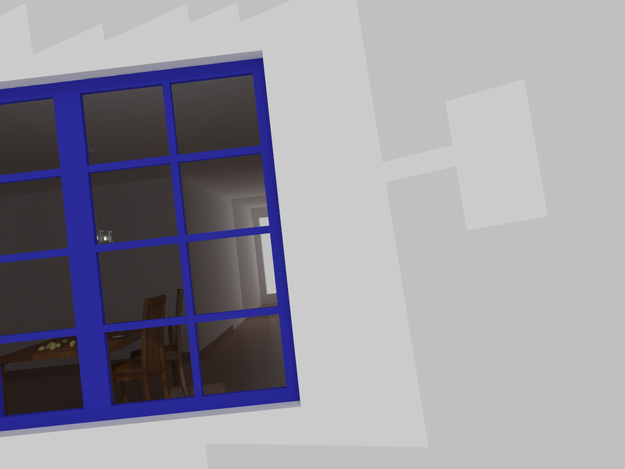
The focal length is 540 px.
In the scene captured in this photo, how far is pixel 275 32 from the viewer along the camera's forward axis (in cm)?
218

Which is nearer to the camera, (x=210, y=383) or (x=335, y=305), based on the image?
(x=335, y=305)

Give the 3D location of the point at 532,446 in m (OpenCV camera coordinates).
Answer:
(0.86, 0.83, 2.11)

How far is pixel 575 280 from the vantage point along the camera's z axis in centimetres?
212

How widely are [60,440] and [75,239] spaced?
810mm

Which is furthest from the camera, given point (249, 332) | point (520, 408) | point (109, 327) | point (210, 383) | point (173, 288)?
point (249, 332)

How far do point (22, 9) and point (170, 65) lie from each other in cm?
64

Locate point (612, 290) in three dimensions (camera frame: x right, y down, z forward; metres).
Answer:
(1.17, 0.22, 2.12)

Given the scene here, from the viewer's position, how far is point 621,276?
212 centimetres

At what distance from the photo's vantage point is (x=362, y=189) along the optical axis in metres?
2.15

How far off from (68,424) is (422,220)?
1.68m

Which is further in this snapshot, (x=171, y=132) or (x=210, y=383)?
(x=210, y=383)

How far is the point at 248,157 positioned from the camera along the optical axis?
654 cm

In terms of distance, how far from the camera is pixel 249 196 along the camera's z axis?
10961 mm

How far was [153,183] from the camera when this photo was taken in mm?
7439

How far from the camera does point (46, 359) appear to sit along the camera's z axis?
7432mm

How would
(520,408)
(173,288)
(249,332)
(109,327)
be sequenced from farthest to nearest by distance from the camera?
(249,332)
(173,288)
(109,327)
(520,408)

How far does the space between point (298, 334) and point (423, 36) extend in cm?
129

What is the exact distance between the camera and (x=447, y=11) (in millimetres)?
2158

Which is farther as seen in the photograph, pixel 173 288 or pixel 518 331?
pixel 173 288

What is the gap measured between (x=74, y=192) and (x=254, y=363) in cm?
467

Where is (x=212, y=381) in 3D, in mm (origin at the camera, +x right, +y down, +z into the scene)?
(-1082, 1598, 5867)

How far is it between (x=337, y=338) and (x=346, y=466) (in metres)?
0.50
